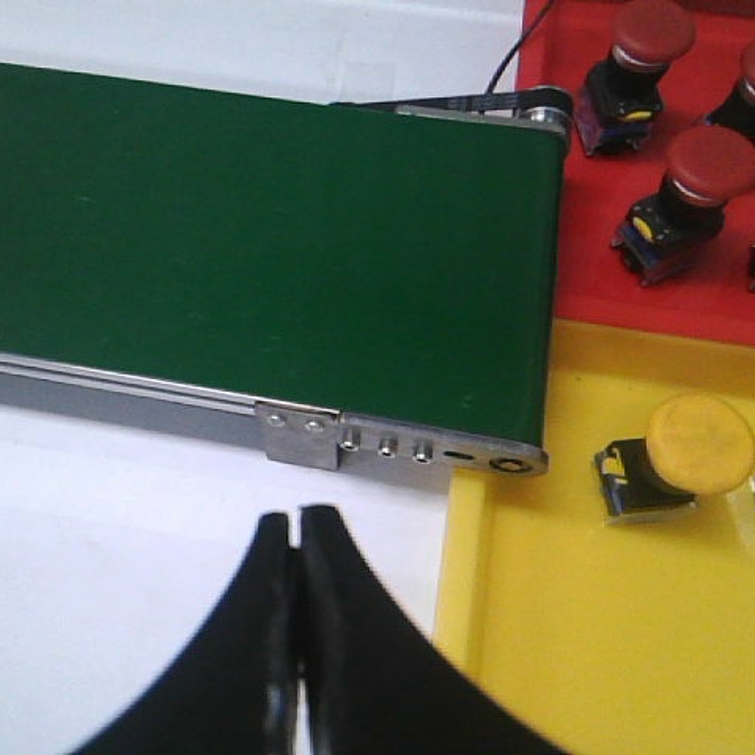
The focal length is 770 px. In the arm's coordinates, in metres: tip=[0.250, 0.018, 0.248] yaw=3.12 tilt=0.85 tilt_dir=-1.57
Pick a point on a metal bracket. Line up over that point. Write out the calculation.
Metal bracket: at (299, 433)
Going straight down, the gripper lands at: (328, 702)
Offset right in the image ≈ -0.008 m
Offset up in the image ≈ 0.098 m
Image right, in the arm's axes = (cos(yaw), sin(yaw)) = (cos(3.12), sin(3.12)) = (-1.000, 0.022)
Image up, in the arm's axes = (-sin(yaw), cos(yaw)) = (-0.022, -1.000)
Move = offset right × image right + offset up × image up = -0.008 × (-1.000, 0.022) + 0.098 × (-0.022, -1.000) = (0.006, -0.098) m
Target = tip + move = (0.250, 0.018) + (0.006, -0.098) = (0.256, -0.080) m
Distance to move = √(0.006² + (-0.098)²) = 0.098 m
Lined up before moving (within 0.02 m)? 0.098 ≥ 0.02, so no
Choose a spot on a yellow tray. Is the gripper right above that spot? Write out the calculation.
Yellow tray: at (631, 637)
Going straight down, the gripper lands at: (328, 702)
Offset right in the image ≈ 0.127 m
Offset up in the image ≈ 0.023 m
Image right, in the arm's axes = (cos(yaw), sin(yaw)) = (cos(3.12), sin(3.12)) = (-1.000, 0.022)
Image up, in the arm's axes = (-sin(yaw), cos(yaw)) = (-0.022, -1.000)
Move = offset right × image right + offset up × image up = 0.127 × (-1.000, 0.022) + 0.023 × (-0.022, -1.000) = (-0.128, -0.020) m
Target = tip + move = (0.250, 0.018) + (-0.128, -0.020) = (0.122, -0.002) m
Distance to move = √((-0.128)² + (-0.020)²) = 0.130 m
Lined up (within 0.02 m)? 0.130 ≥ 0.02, so no
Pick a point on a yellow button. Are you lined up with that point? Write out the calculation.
Yellow button: at (700, 444)
Going straight down, the gripper lands at: (328, 702)
Offset right in the image ≈ 0.137 m
Offset up in the image ≈ 0.077 m
Image right, in the arm's axes = (cos(yaw), sin(yaw)) = (cos(3.12), sin(3.12)) = (-1.000, 0.022)
Image up, in the arm's axes = (-sin(yaw), cos(yaw)) = (-0.022, -1.000)
Move = offset right × image right + offset up × image up = 0.137 × (-1.000, 0.022) + 0.077 × (-0.022, -1.000) = (-0.139, -0.074) m
Target = tip + move = (0.250, 0.018) + (-0.139, -0.074) = (0.111, -0.056) m
Distance to move = √((-0.139)² + (-0.074)²) = 0.157 m
Lined up (within 0.02 m)? 0.157 ≥ 0.02, so no
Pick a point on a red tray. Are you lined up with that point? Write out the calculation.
Red tray: at (708, 302)
Going straight down, the gripper lands at: (328, 702)
Offset right in the image ≈ 0.193 m
Offset up in the image ≈ 0.177 m
Image right, in the arm's axes = (cos(yaw), sin(yaw)) = (cos(3.12), sin(3.12)) = (-1.000, 0.022)
Image up, in the arm's axes = (-sin(yaw), cos(yaw)) = (-0.022, -1.000)
Move = offset right × image right + offset up × image up = 0.193 × (-1.000, 0.022) + 0.177 × (-0.022, -1.000) = (-0.197, -0.173) m
Target = tip + move = (0.250, 0.018) + (-0.197, -0.173) = (0.053, -0.155) m
Distance to move = √((-0.197)² + (-0.173)²) = 0.262 m
Lined up (within 0.02 m)? 0.262 ≥ 0.02, so no
